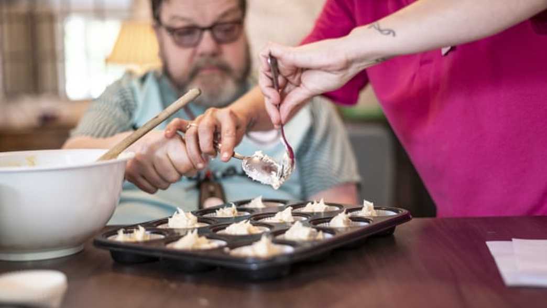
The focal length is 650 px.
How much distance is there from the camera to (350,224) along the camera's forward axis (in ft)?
3.00

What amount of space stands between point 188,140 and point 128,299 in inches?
19.0

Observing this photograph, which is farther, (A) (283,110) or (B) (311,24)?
(B) (311,24)

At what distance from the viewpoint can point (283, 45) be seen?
3.30 ft

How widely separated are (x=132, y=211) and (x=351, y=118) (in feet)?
7.69

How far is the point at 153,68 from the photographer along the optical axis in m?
2.14

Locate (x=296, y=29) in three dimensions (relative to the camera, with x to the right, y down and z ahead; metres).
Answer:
(0.14, -0.79, 4.12)

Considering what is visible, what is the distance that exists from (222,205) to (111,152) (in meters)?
0.20

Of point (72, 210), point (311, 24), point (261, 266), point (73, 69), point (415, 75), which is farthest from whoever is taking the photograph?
point (73, 69)

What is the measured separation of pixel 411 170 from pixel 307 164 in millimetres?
1837

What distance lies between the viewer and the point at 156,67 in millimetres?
2350

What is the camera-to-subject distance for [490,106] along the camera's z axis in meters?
1.19

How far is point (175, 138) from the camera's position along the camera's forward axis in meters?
1.12

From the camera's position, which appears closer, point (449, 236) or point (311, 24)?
point (449, 236)

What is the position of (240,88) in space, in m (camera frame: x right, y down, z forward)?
(-0.11, -0.21, 2.10)

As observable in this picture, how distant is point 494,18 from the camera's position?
86 cm

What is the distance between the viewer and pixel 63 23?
5.62 metres

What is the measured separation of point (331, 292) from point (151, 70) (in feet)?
4.97

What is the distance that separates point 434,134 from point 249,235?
0.60 meters

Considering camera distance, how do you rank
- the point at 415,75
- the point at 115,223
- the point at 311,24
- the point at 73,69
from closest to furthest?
the point at 415,75 → the point at 115,223 → the point at 311,24 → the point at 73,69

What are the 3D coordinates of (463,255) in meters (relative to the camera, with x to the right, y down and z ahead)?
(0.24, 0.13, 0.81)

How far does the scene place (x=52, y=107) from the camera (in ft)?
16.4
